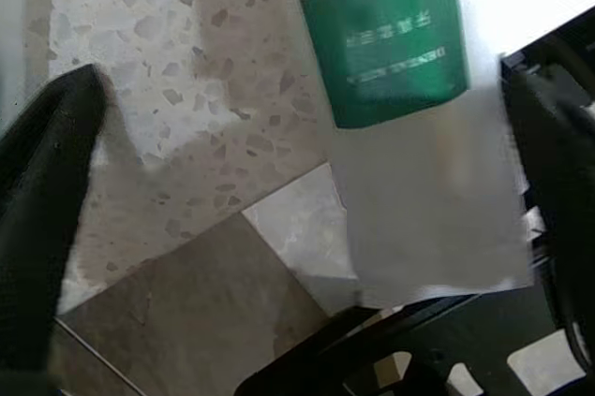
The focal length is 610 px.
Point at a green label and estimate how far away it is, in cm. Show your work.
Pixel: (388, 48)
Edge pixels: (317, 65), (462, 23)
Size in pixels = √((462 − 317)² + (65 − 23)²) = 151 px
Real size ≈ 2.8 cm
Depth = focal length × real size ÷ size in pixels = 610 × 2.8 ÷ 151 = 11.3 cm
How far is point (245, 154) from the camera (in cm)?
13.6
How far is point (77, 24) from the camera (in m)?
0.121
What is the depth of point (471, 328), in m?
0.263
